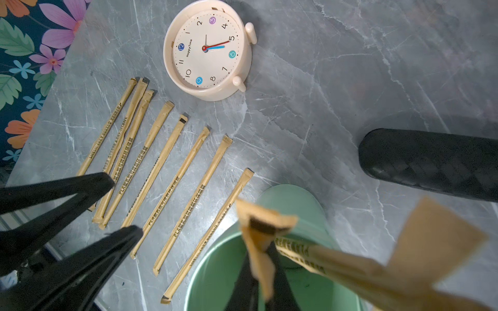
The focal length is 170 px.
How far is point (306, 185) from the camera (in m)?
0.24
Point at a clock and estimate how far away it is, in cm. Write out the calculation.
Pixel: (208, 40)
Edge pixels: (164, 39), (251, 59)
Apparent span = sqrt((251 - 164)^2 + (59 - 39)^2) = 89 px
Physical span ≈ 12.9 cm
Depth = focal length * physical span / apparent span = 170 * 12.9 / 89 = 24.6 cm
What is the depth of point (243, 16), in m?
0.27
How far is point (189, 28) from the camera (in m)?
0.25
